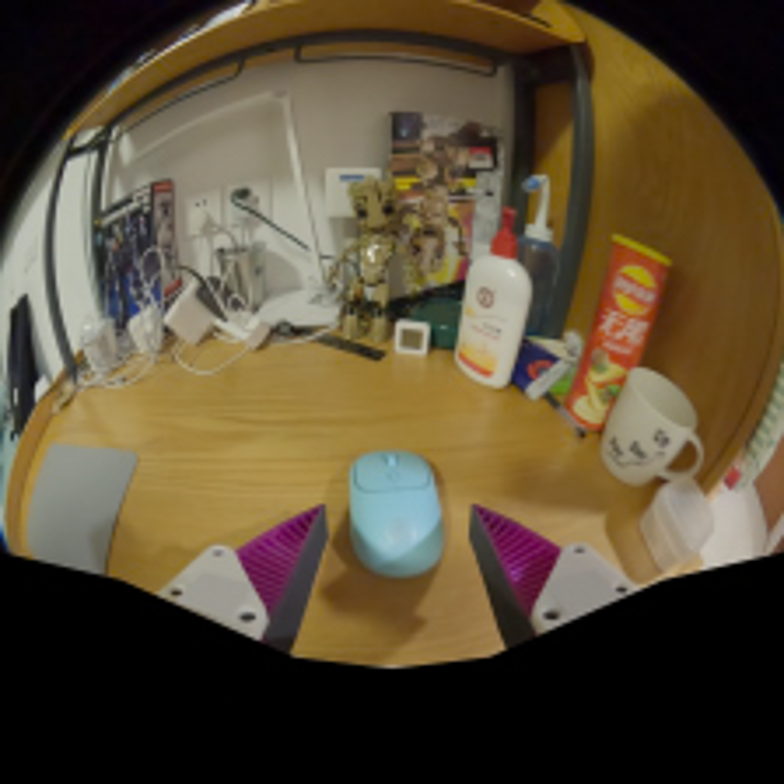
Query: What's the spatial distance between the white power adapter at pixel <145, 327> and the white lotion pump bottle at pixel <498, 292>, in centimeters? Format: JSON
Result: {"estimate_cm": 53.4}
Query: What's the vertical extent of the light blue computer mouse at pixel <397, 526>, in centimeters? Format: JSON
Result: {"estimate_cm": 2.4}
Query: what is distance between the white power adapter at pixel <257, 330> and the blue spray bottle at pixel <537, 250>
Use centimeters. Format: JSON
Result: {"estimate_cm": 40.5}
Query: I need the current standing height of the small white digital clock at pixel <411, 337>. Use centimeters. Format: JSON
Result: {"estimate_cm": 4.2}
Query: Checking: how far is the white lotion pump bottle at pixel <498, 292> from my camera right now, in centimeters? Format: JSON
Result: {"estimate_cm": 28.5}
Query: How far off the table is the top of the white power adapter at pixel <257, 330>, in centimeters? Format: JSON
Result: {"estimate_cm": 4.0}
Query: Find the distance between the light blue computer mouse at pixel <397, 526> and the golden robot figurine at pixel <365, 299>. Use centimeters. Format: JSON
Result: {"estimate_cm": 31.8}
